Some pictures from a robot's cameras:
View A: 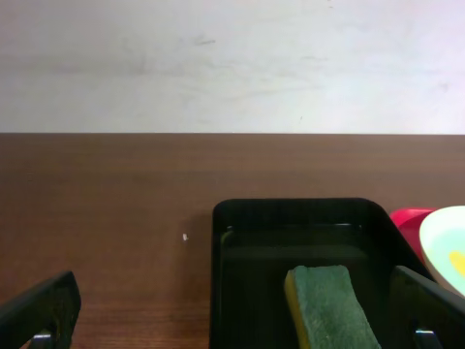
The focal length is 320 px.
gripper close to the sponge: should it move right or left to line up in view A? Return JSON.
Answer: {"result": "right"}
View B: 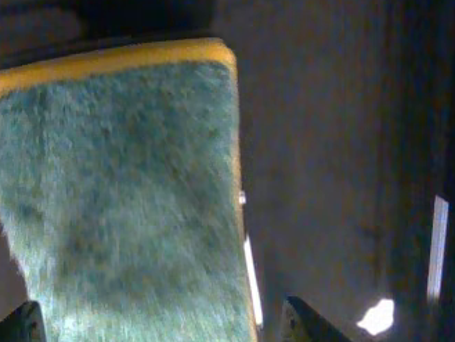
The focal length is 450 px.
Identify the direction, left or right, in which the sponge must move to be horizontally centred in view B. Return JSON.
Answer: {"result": "right"}
